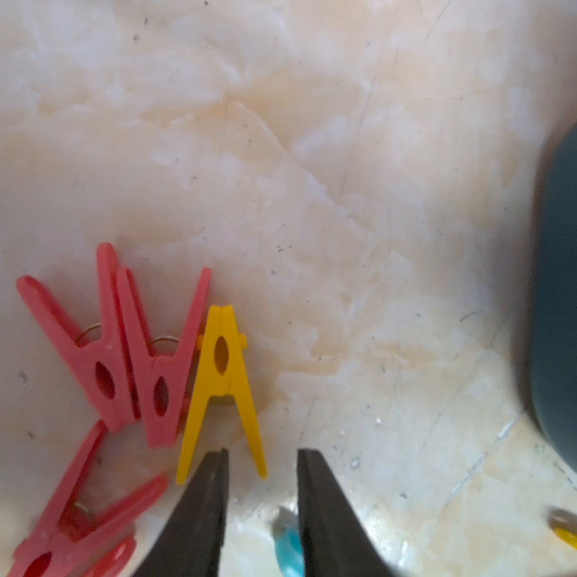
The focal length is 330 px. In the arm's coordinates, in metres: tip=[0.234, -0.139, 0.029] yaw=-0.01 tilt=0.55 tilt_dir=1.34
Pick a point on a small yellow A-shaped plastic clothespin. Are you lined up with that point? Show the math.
Small yellow A-shaped plastic clothespin: at (224, 380)
Where the gripper would land: (253, 443)
Error right in the picture ≈ -0.010 m
Error up in the picture ≈ 0.022 m
Picture right, in the arm's axes = (cos(yaw), sin(yaw)) = (cos(-0.01), sin(-0.01)) = (1.000, -0.010)
Picture up, in the arm's axes = (-sin(yaw), cos(yaw)) = (0.010, 1.000)
Move = error right × picture right + error up × picture up = -0.010 × (1.000, -0.010) + 0.022 × (0.010, 1.000) = (-0.010, 0.022) m
Goal = tip + move = (0.234, -0.139) + (-0.010, 0.022) = (0.224, -0.117) m
Distance to move = √((-0.010)² + 0.022²) = 0.024 m
Lined up (within 0.02 m)? 0.024 ≥ 0.02, so no
